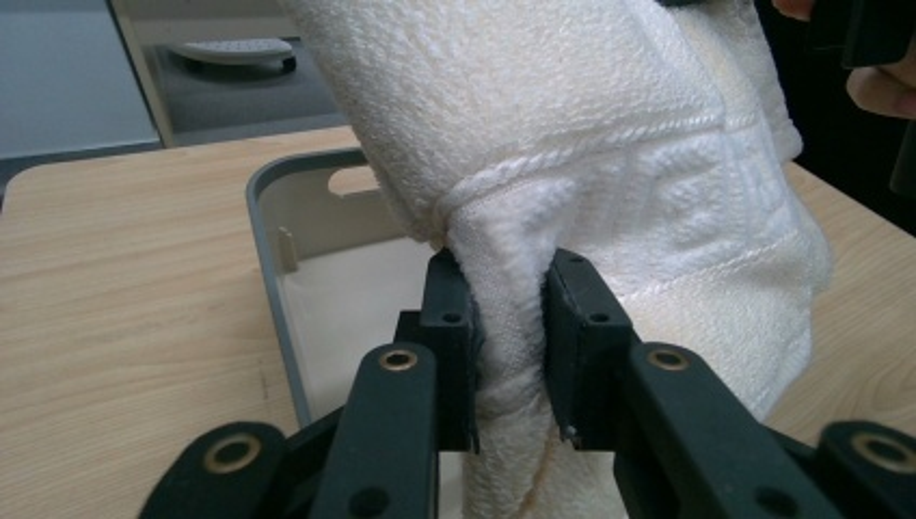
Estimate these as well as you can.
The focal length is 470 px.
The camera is 27 centimetres above the work surface.
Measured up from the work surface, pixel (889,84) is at 21 centimetres.
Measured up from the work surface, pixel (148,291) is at 0 centimetres.
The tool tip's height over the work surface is 19 centimetres.
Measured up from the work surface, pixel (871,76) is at 21 centimetres.
